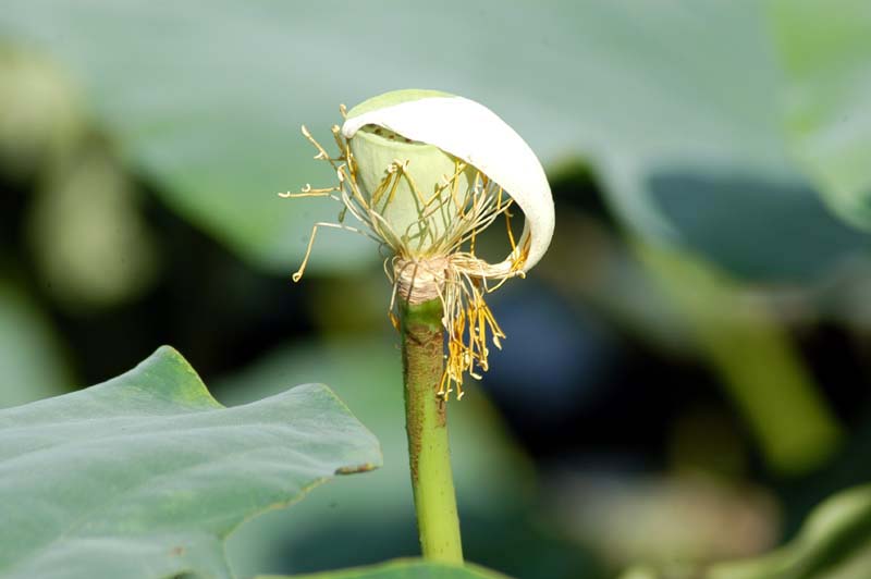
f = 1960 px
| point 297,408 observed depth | 0.545 meters |
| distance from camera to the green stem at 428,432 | 0.519 meters |
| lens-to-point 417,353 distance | 0.517 meters |
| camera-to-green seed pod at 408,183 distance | 0.506 meters |
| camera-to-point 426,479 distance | 0.521 meters |
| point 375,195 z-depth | 0.514 meters |
